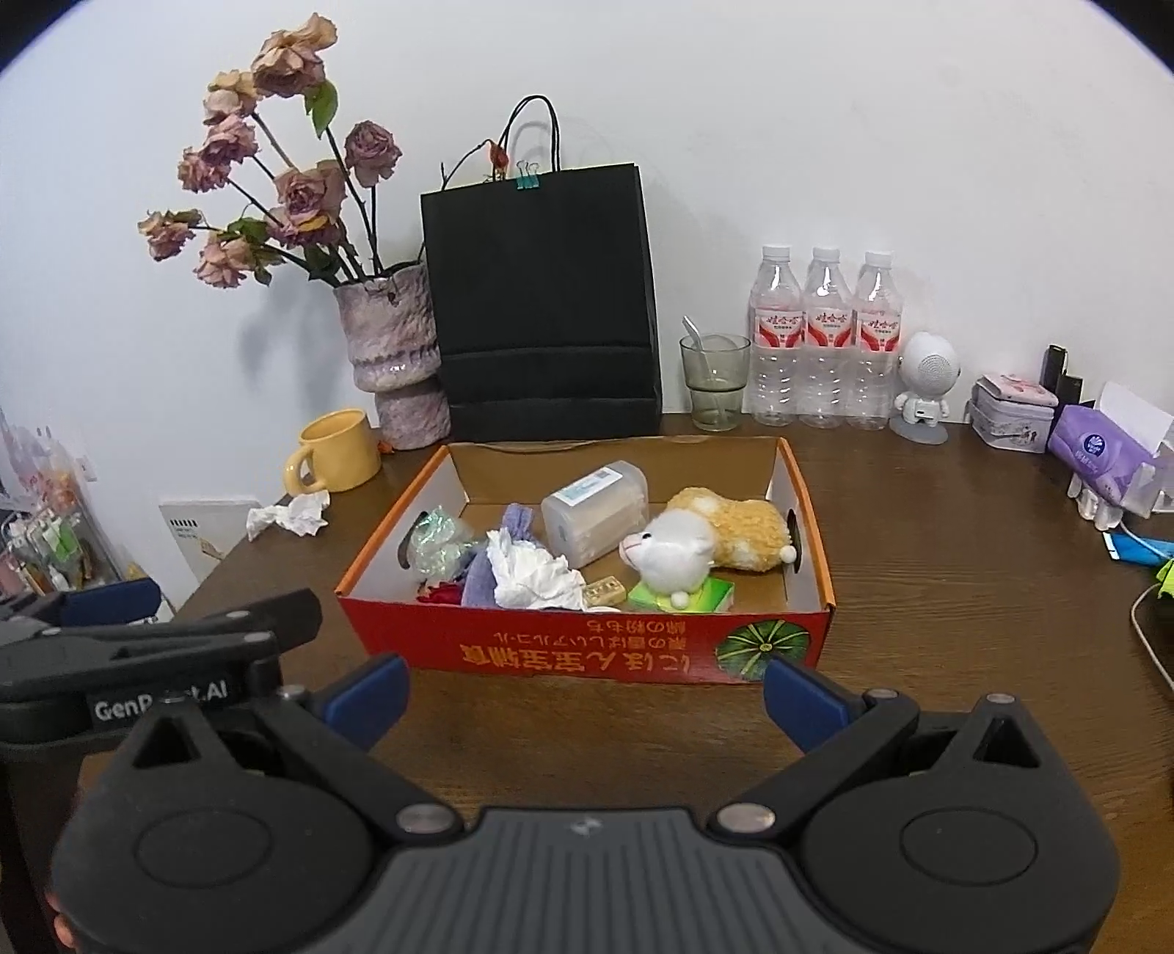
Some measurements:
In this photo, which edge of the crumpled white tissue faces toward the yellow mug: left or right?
Left.
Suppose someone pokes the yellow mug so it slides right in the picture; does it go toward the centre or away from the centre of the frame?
Toward the centre.
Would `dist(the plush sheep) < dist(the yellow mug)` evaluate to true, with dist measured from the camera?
Yes.
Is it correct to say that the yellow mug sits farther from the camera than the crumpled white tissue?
Yes.
